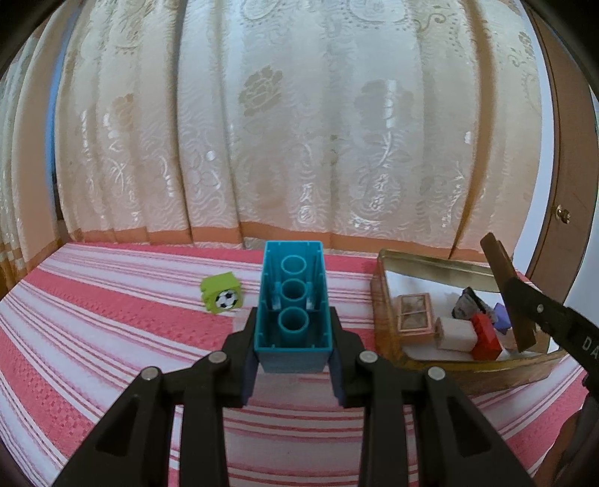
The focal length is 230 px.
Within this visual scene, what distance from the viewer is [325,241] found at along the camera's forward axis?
38.7cm

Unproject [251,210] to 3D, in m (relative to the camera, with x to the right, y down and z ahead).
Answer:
(-0.071, -0.078, 0.383)

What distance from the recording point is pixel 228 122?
318 millimetres

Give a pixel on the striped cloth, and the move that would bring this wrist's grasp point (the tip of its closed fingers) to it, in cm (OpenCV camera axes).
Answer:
(112, 330), offset (-20.5, 5.0, 6.0)

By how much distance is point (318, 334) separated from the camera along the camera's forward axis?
100 mm

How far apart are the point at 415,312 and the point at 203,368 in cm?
22.1

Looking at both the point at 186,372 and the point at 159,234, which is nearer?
the point at 186,372

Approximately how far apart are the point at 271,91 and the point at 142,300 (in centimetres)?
34.0

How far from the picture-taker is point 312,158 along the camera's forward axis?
30.9 centimetres

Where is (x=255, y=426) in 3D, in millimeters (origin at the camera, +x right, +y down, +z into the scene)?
(-28, 127, 134)

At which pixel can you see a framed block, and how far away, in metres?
(414,317), 0.210 metres

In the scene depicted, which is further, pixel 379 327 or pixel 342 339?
pixel 379 327

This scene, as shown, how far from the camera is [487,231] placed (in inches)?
14.45

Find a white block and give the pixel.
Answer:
(457, 332)

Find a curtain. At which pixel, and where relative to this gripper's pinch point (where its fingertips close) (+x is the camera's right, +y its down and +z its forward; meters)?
(300,131), offset (0.010, -0.210, 0.158)

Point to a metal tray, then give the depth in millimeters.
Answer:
[431, 262], 300 millimeters

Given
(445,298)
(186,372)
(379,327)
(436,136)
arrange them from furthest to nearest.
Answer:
(436,136) > (445,298) > (379,327) > (186,372)

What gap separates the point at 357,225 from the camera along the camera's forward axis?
377mm

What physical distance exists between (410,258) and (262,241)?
252mm

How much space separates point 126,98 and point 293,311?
0.455m

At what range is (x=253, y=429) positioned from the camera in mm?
132

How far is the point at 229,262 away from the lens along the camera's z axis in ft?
1.140
